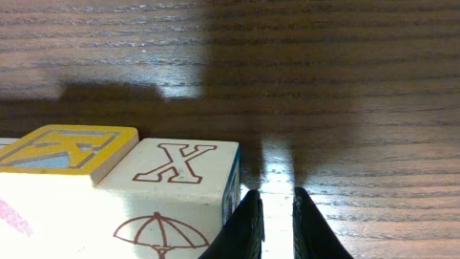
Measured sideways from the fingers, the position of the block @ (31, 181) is 57 millimetres to the left.
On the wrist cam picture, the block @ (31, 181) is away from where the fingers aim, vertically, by 24 millimetres up.
